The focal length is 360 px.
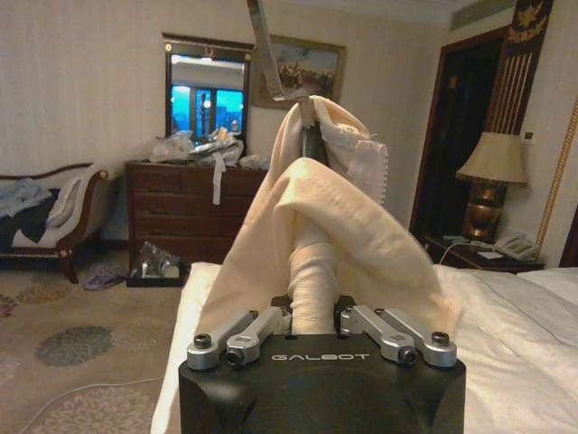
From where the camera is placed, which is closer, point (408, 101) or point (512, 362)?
point (512, 362)

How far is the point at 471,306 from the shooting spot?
1416mm

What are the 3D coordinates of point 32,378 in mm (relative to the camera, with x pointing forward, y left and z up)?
(1684, 1236, -749)

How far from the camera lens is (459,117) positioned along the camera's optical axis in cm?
339.6

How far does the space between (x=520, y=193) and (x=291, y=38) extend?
2269 millimetres

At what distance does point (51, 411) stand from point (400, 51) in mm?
3734

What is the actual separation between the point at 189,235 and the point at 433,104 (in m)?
2.662

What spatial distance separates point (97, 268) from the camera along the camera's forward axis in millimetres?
2782

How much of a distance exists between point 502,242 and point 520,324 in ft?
3.877

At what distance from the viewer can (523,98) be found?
2466mm

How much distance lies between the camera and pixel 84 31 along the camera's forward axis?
9.366 feet

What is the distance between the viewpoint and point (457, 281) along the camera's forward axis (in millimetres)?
1593

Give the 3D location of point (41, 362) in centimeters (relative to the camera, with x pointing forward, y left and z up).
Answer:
(179.7, 127.3, -71.6)

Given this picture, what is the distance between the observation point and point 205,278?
4.732 feet

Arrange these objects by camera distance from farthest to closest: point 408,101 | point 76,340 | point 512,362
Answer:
1. point 408,101
2. point 76,340
3. point 512,362

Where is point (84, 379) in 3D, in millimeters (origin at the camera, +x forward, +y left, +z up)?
(1709, 1000, -764)

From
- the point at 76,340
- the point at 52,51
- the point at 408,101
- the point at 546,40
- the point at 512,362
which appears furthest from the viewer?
the point at 408,101

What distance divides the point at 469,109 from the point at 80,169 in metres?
3.544

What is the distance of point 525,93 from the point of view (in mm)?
2453

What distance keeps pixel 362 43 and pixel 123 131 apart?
2.326 metres

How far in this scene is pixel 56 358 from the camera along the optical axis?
183.0cm

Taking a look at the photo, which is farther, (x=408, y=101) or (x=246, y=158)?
(x=408, y=101)

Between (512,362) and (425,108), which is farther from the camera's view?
(425,108)
